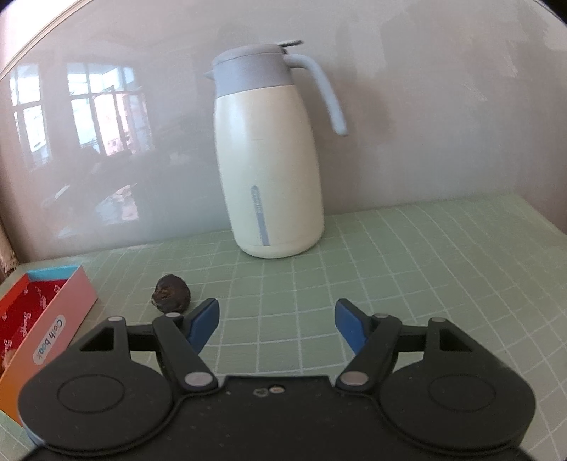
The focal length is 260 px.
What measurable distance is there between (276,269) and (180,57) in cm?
38.1

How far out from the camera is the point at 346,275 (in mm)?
304

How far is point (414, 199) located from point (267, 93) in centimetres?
33.9

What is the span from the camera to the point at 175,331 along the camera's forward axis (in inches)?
3.16

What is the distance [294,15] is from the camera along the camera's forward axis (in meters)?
0.308

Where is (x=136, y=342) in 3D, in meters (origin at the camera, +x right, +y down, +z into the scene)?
(-0.050, 0.036, 0.080)

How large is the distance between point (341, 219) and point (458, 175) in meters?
0.267

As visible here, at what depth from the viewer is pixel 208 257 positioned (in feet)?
1.270

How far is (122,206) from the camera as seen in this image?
1.553 feet

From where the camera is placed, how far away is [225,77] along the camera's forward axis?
26.7cm

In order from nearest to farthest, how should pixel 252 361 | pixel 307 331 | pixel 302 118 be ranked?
pixel 252 361 → pixel 307 331 → pixel 302 118

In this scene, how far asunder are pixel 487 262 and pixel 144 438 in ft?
1.223

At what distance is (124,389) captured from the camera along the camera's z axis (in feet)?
0.154

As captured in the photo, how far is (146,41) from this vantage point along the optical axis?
1.060ft

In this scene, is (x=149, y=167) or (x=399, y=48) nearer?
(x=399, y=48)

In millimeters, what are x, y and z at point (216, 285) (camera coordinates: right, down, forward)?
(-77, 56, 329)

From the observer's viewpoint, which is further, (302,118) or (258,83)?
(302,118)

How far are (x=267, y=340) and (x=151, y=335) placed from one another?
6.75 inches

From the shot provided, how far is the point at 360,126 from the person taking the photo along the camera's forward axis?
394 mm

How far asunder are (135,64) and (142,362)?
18.41 inches

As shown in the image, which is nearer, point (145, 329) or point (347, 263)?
point (145, 329)

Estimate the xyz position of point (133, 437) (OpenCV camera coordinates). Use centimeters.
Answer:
(-2.7, 3.7, 3.4)

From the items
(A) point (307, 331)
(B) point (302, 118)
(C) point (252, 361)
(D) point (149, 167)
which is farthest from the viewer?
(D) point (149, 167)
